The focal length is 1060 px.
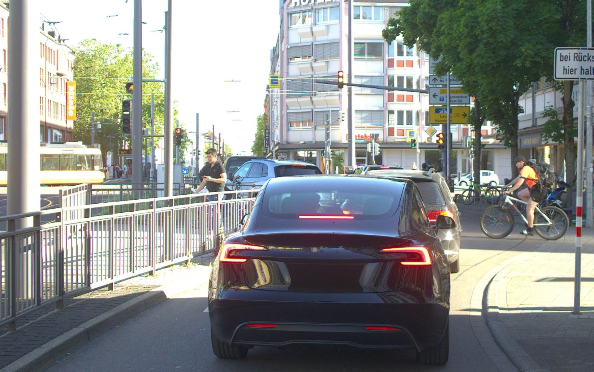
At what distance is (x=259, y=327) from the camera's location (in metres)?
7.49

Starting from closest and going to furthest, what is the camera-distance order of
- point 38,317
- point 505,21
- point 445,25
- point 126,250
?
point 38,317 < point 126,250 < point 505,21 < point 445,25

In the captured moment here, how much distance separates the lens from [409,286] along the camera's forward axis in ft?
24.2

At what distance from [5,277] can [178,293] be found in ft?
12.4

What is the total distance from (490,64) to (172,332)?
73.1 feet

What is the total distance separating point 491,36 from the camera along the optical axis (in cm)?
2899

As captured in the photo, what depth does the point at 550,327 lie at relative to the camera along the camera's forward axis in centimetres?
996

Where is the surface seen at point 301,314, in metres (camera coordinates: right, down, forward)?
(0.04, 0.91, 7.40)

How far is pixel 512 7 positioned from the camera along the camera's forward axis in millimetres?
29352

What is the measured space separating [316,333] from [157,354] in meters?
1.78

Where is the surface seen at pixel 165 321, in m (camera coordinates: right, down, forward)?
(-1.25, 1.34, 10.24)

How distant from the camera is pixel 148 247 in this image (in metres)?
12.4

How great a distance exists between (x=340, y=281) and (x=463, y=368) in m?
1.43

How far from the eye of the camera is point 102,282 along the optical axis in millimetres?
11129

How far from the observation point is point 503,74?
104ft

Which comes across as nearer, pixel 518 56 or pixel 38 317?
pixel 38 317

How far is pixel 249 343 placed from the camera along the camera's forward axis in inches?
296

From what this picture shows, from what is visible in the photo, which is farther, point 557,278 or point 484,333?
point 557,278

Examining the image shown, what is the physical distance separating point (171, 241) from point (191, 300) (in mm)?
1821

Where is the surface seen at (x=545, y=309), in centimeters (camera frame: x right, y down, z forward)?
(266, 134, 1125)

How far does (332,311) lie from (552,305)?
15.9 ft

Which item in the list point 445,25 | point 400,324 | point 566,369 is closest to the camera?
point 400,324

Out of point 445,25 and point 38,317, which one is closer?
point 38,317
